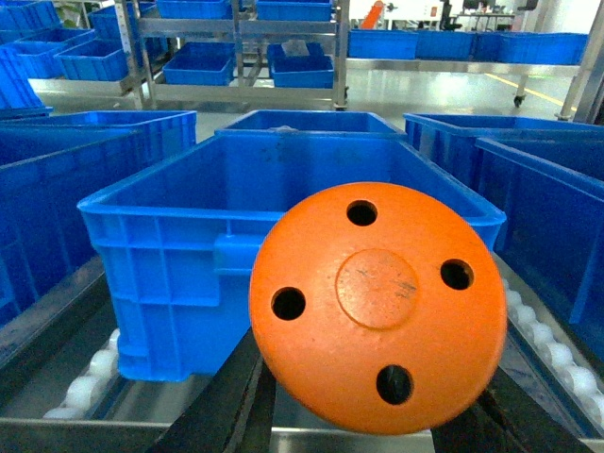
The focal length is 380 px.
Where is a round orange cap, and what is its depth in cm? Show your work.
Location: (377, 308)
Opposite edges: (378, 183), (378, 433)
Apparent span = 433 - 183 = 250 px
Real span ≈ 4.4 cm
Distance from the camera = focal length · real span / apparent span = 380 · 4.4 / 250 = 6.7 cm
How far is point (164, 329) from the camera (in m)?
0.310
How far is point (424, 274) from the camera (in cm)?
6.4
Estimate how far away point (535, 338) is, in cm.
40.9
